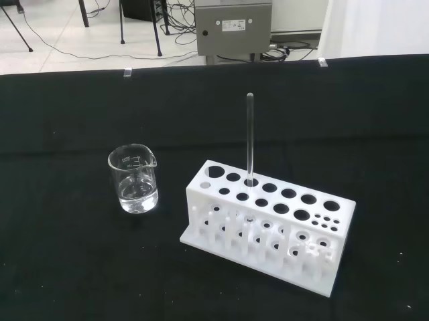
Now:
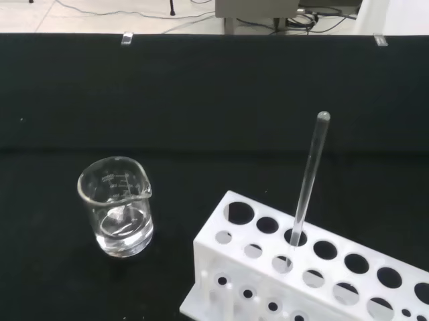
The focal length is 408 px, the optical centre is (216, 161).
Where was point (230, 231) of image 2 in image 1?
[209, 182]
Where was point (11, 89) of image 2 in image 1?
[43, 112]
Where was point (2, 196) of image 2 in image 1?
[48, 183]
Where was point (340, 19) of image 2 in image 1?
[308, 51]
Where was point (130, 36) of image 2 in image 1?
[130, 70]
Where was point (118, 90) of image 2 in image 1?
[125, 109]
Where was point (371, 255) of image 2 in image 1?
[298, 188]
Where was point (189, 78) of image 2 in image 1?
[177, 97]
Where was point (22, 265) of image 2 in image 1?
[69, 222]
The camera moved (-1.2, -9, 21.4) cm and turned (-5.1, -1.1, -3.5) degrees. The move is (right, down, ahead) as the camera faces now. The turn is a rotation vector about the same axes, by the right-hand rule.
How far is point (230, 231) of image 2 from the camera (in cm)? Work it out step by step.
Match in image 1: (209, 182)
Lens distortion: small
Corrected for the turn = (209, 182) rotated by (5.1, 1.1, 3.5) degrees = (217, 145)
Shift in y = 145 − 231 = -86 px
Pixels from centre = 145 − 161 = -16 px
Depth = (focal length × move down − pixels from centre × move ahead) / shift = (408 × (-9) − (-16) × 21.4) / (-86) = (-3672 − (-342.4)) / (-86) = -3329.6 / (-86) = 38.7 cm
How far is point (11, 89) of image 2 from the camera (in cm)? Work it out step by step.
Match in image 1: (43, 112)
Lens distortion: small
Corrected for the turn = (43, 112) rotated by (5.1, 1.1, 3.5) degrees = (54, 65)
Shift in x = 54 − 11 = 43 px
Pixels from centre = 54 − 216 = -162 px
Depth = (focal length × move right − pixels from centre × move ahead) / shift = (408 × (-1.2) − (-162) × 21.4) / 43 = (-489.6 − (-3466.8)) / 43 = 2977.2 / 43 = 69.2 cm
